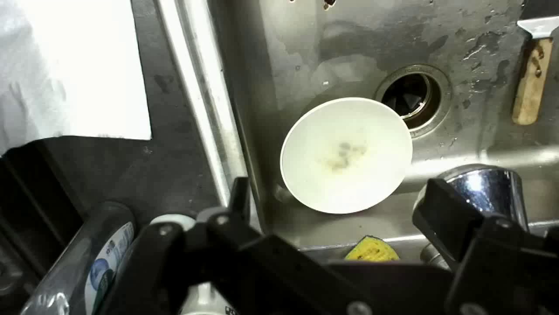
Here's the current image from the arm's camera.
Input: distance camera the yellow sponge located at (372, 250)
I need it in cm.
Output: 40.8 centimetres
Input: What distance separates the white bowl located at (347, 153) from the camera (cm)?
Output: 47.2 centimetres
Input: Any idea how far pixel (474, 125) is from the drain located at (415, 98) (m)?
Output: 0.095 metres
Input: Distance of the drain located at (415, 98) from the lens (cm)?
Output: 51.0 centimetres
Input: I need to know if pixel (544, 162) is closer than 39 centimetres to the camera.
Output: no
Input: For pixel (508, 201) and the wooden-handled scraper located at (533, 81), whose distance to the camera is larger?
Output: the wooden-handled scraper located at (533, 81)
